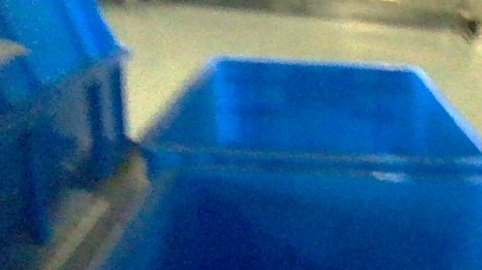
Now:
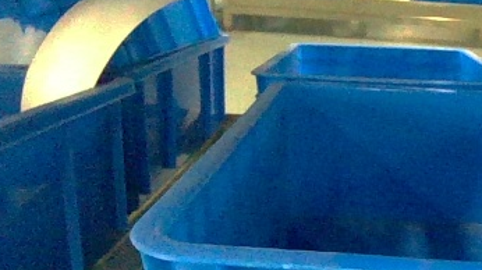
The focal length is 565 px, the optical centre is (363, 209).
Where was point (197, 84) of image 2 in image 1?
[83, 118]
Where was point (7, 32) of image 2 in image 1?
out of view
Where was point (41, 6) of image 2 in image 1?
out of view
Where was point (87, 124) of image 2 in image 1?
out of view
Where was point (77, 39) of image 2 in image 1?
out of view
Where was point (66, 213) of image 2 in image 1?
out of view
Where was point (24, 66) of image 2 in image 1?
out of view
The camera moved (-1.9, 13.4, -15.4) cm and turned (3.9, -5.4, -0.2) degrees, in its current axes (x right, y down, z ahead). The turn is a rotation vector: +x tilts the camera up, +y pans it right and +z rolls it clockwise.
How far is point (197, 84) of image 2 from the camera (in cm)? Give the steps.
In image 1: (83, 118)
Lens distortion: small
Without the rotation = (83, 118) rotated by (-3.9, 5.4, 0.2) degrees = (149, 159)
Parallax in y = 159 − 84 = 75 px
Pixels from centre = 159 − 209 = -50 px
Depth = (focal length × move down − pixels from centre × move ahead) / parallax = (565 × 13.4 − (-50) × (-15.4)) / 75 = (7571 − 770) / 75 = 6801 / 75 = 90.7 cm
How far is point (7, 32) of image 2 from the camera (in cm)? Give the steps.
In image 1: out of view, so can't triangulate
Depth ≈ 61.5 cm
